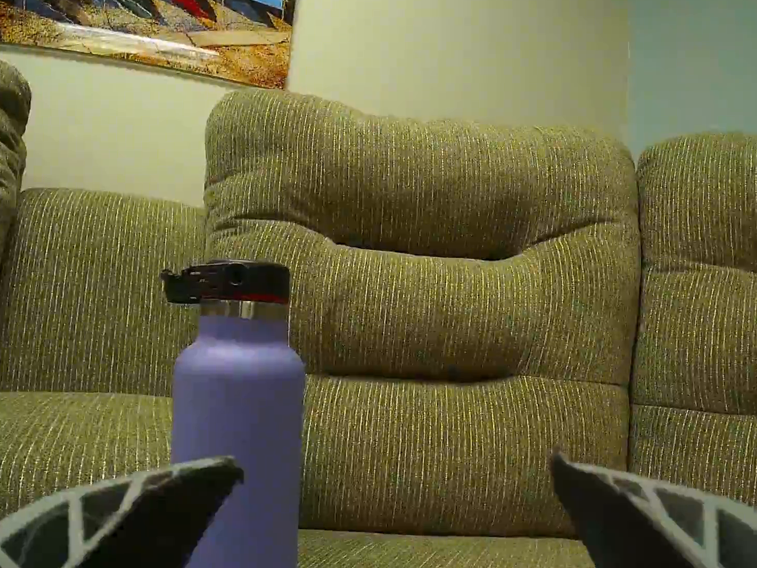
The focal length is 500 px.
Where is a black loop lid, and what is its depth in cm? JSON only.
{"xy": [219, 280], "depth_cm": 26.0}
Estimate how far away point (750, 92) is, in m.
1.231
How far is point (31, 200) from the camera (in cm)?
72.6
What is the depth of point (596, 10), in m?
1.551
